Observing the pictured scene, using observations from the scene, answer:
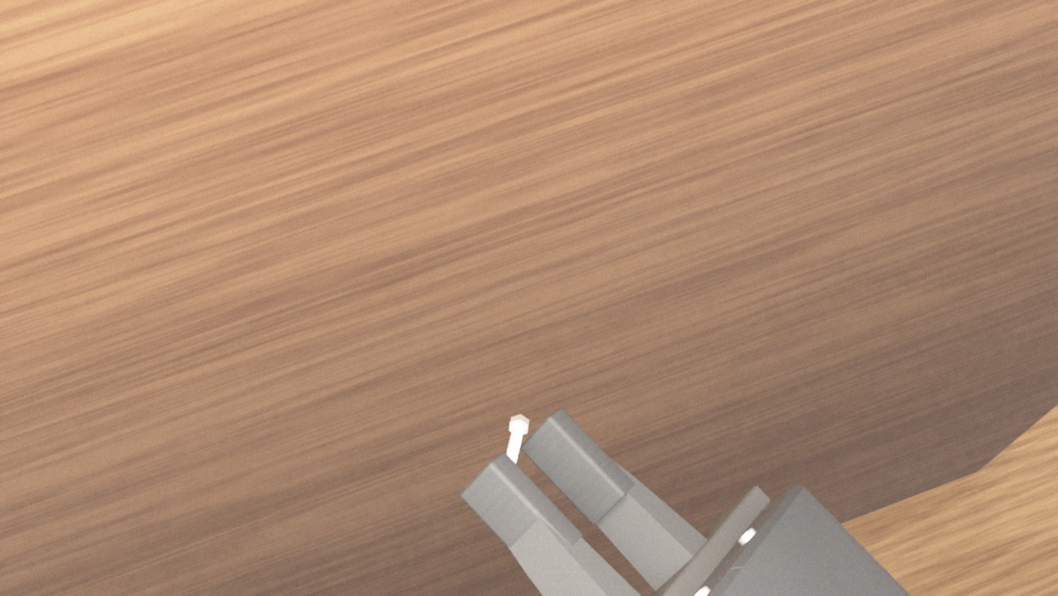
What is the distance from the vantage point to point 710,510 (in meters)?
1.138

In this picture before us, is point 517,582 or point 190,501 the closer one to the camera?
point 190,501

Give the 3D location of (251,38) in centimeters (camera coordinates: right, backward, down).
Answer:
(-6.0, -33.6, -5.6)

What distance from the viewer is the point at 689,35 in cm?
41.3

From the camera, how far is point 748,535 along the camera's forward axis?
1.250 feet

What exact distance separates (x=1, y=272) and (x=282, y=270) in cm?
8.7

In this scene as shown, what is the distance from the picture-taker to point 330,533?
2.538ft

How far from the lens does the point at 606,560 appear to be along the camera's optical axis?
1172 mm

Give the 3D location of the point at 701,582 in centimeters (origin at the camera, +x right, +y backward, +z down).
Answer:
(4.2, -37.7, 6.9)

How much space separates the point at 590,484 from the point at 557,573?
0.119 feet

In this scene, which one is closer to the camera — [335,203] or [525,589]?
[335,203]

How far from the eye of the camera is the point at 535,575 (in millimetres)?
366

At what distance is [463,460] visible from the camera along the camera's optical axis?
2.419 ft

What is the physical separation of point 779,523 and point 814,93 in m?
0.156

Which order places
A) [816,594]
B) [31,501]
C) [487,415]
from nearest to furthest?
[816,594] < [31,501] < [487,415]

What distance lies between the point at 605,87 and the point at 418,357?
7.13 inches

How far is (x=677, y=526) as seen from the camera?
15.51 inches

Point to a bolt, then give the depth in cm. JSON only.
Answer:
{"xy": [518, 432], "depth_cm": 39.1}
